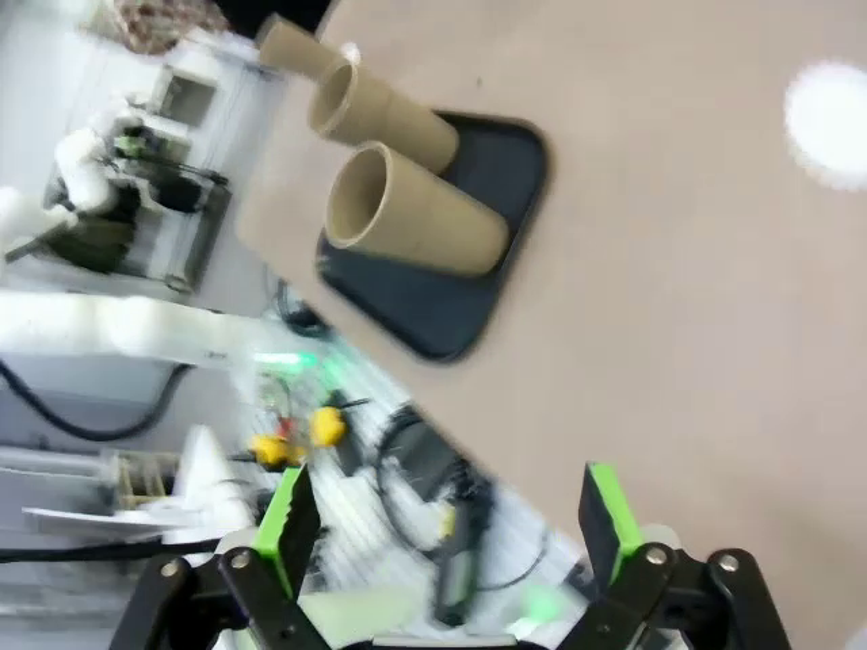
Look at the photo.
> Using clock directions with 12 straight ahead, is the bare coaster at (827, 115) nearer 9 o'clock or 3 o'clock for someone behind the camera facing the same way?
3 o'clock
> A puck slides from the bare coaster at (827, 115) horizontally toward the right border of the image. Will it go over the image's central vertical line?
no
